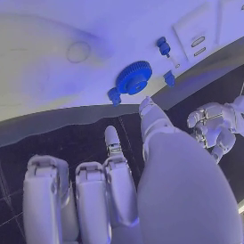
Of the two, point x=113, y=97 and the gear at x=135, y=77, the one nearest the camera is the gear at x=135, y=77.
For point x=115, y=67 versus point x=79, y=68, closer to the camera is point x=79, y=68.
In this image, the depth of point x=143, y=63 is roughly 18 cm.
The distance from the camera to point x=148, y=40 is 14 cm.
